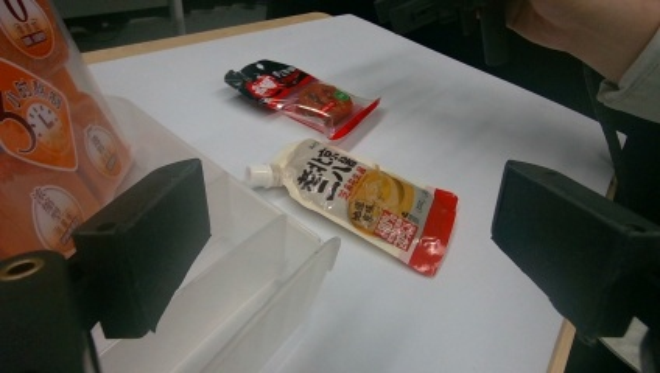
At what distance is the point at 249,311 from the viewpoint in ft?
0.658

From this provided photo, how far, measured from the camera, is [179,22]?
1.689m

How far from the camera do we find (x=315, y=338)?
0.652 feet

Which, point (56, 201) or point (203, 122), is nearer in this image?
point (56, 201)

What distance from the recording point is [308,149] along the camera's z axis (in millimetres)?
307

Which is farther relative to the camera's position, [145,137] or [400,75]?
[400,75]

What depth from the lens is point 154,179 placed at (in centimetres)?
8.3

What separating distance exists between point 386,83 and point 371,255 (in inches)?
11.59

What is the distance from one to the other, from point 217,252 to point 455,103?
36.9cm

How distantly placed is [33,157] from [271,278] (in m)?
0.138

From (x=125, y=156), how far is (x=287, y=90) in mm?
185

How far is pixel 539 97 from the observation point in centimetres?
51.3

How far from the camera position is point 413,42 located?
605 millimetres

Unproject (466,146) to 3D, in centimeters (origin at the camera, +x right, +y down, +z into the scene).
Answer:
(15.6, -4.4, 38.1)

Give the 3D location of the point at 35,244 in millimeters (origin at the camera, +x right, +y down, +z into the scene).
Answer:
(-133, 27, 151)

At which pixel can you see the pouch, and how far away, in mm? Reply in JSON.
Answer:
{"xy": [366, 205], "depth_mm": 265}

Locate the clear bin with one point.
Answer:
(257, 263)

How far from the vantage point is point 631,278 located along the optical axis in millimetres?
65

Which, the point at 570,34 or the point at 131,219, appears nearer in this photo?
the point at 131,219
